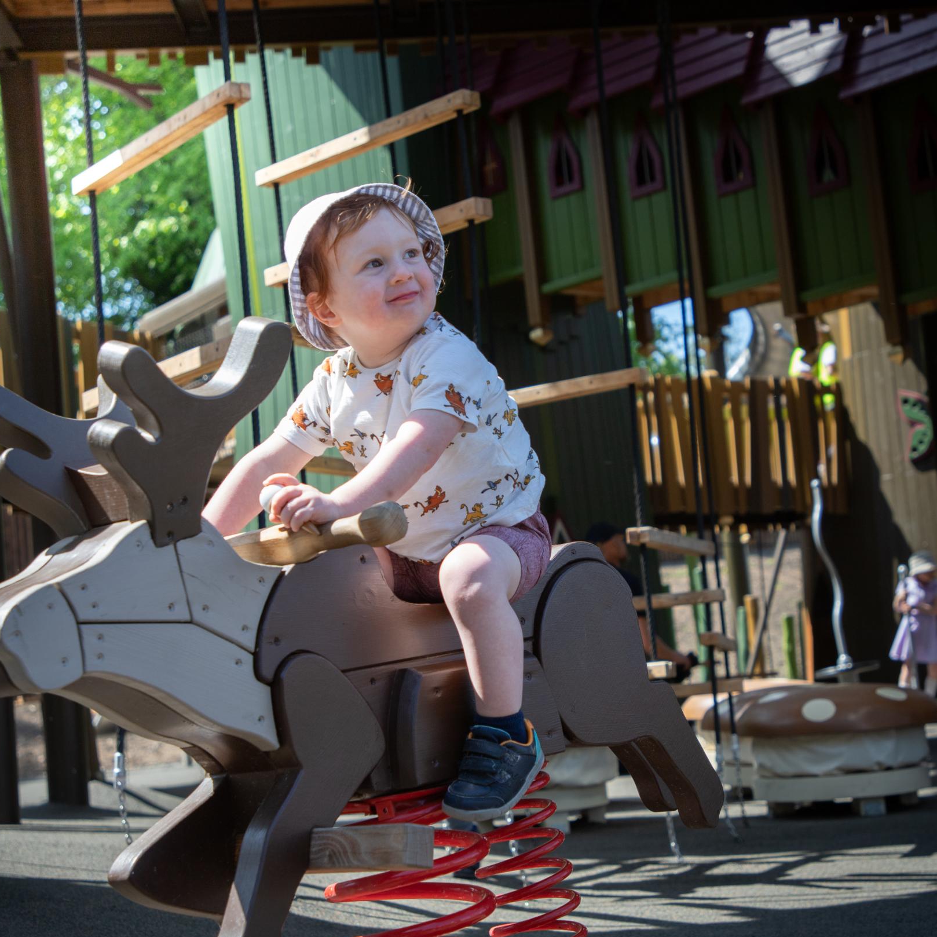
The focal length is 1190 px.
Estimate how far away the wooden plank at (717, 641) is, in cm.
516.8
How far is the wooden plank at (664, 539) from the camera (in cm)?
473.4
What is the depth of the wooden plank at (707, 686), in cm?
516.4
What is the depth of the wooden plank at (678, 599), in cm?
496.5
